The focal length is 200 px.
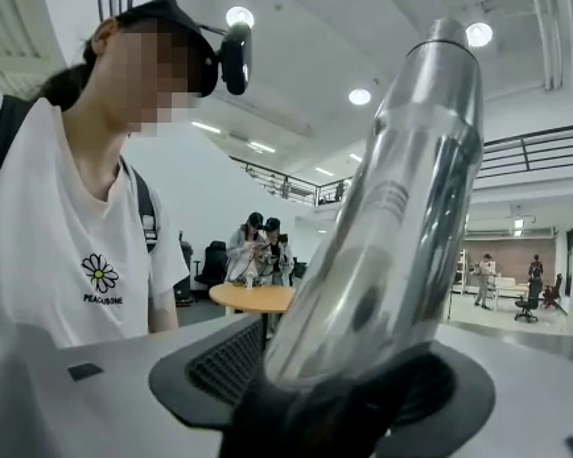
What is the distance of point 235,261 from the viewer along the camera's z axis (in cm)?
236.6

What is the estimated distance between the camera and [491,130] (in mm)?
2662

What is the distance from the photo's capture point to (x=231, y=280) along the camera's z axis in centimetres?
236.0

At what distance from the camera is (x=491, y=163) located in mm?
2693

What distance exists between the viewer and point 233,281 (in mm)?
2349

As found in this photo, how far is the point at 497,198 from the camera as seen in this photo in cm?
250.1

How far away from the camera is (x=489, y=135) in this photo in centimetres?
272.2

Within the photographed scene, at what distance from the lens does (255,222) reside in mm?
2401

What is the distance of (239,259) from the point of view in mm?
2358
